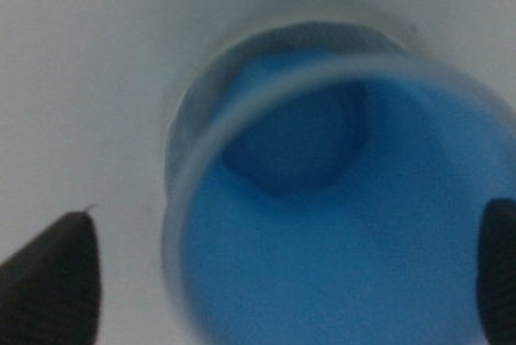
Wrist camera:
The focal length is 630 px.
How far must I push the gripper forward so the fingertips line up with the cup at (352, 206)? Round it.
0.07 meters
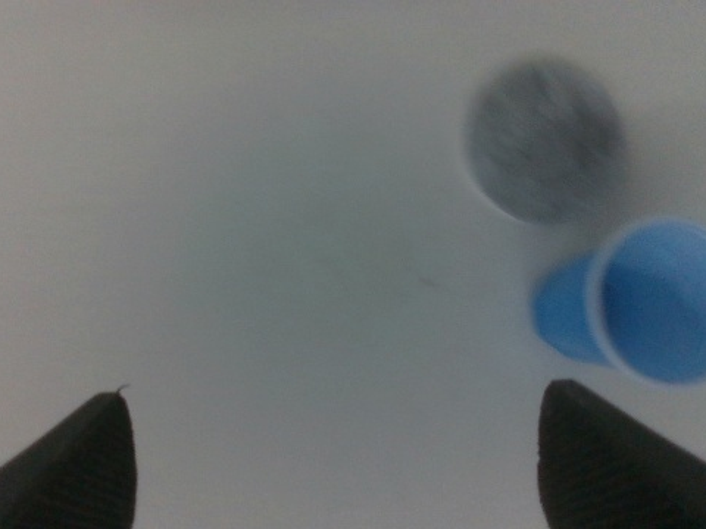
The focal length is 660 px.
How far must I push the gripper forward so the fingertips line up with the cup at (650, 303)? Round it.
0.17 meters
